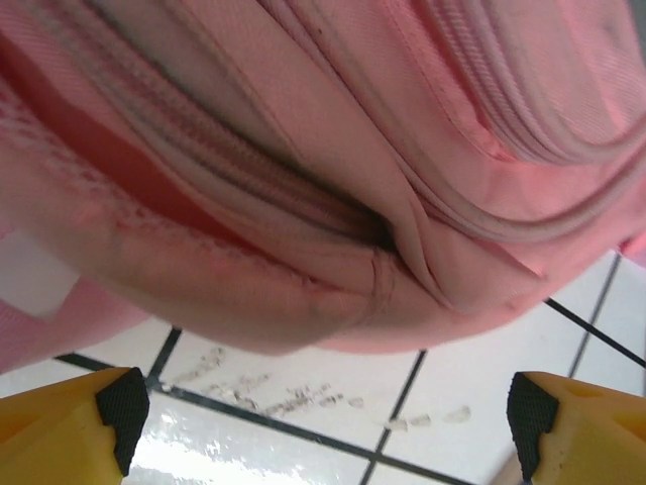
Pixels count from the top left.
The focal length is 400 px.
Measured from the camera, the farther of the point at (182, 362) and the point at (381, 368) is the point at (381, 368).
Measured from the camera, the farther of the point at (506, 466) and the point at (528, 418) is the point at (506, 466).
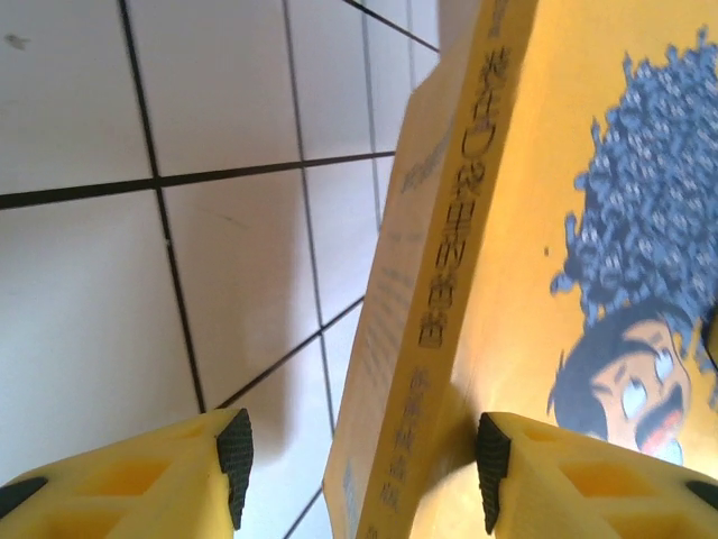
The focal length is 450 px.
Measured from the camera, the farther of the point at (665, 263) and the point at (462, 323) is the point at (665, 263).
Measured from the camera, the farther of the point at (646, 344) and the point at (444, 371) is the point at (646, 344).
